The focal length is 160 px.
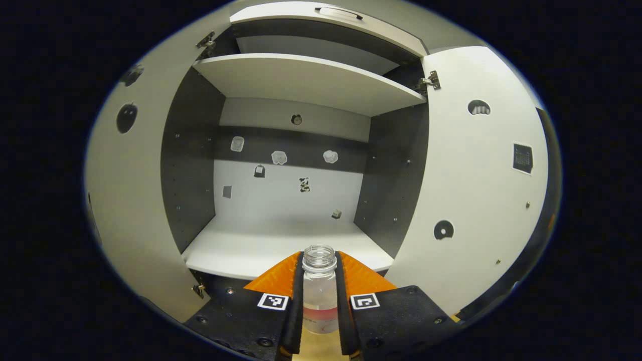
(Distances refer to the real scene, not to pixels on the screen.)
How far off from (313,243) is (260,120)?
41.9 centimetres

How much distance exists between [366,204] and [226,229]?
41.9 centimetres

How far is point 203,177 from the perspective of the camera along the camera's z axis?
33.8cm

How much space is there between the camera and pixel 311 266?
111 millimetres

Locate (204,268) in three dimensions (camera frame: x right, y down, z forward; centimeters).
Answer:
(-21.4, 17.9, 19.5)

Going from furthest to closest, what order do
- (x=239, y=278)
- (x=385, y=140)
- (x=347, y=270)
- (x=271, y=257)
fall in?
(x=385, y=140) > (x=271, y=257) > (x=239, y=278) > (x=347, y=270)

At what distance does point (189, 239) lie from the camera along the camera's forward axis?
9.43 inches

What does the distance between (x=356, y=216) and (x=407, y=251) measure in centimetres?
27.1

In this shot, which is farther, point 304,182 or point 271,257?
point 304,182

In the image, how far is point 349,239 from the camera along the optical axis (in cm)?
42.0

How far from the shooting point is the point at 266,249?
12.73 inches

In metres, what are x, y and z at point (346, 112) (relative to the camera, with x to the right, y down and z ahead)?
(0.084, -0.266, 0.475)

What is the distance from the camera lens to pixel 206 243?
27.1cm

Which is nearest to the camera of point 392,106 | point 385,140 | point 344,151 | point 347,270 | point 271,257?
point 347,270

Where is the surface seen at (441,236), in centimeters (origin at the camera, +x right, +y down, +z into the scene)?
(20.8, 10.5, 20.5)

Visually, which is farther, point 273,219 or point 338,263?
point 273,219

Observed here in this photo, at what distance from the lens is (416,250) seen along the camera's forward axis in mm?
253

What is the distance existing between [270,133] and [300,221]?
326 mm

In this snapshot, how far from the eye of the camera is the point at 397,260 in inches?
11.56

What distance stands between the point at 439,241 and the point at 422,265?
2.68 inches

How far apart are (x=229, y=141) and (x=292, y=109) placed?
21.8 cm

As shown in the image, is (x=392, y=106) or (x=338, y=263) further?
(x=392, y=106)

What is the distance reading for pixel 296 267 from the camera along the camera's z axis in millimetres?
108
